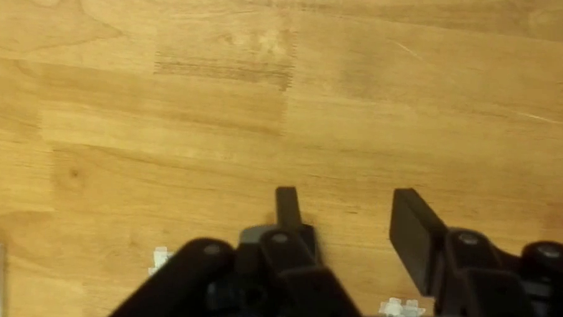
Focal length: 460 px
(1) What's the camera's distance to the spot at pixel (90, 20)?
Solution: Maybe 43.9 centimetres.
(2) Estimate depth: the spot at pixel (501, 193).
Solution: Close to 47.4 centimetres.
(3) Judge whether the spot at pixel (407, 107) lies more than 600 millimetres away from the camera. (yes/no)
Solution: no
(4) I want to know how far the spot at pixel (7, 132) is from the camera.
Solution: Depth: 45.9 centimetres.
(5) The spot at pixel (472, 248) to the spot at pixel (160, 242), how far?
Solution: 41.0 centimetres
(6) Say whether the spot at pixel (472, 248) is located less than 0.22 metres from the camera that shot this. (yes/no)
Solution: yes
